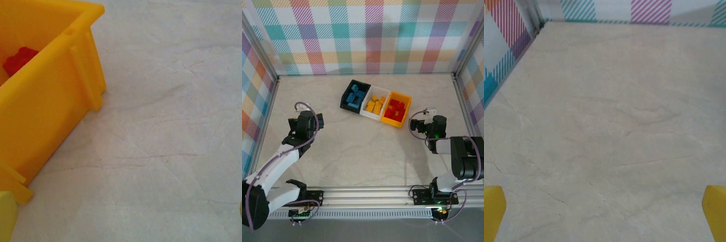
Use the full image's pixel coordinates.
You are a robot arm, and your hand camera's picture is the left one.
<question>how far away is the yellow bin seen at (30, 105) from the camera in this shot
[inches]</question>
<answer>Estimated at 5.2 in.</answer>
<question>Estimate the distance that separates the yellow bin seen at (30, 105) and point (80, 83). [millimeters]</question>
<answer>Roughly 46 mm in a straight line.</answer>
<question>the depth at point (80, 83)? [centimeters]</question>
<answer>I'd estimate 16.6 cm.</answer>
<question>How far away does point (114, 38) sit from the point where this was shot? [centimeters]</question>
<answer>Its depth is about 26.1 cm.</answer>
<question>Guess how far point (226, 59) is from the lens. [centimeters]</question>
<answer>That's 21.5 cm.</answer>
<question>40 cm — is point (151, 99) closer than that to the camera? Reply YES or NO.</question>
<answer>YES</answer>
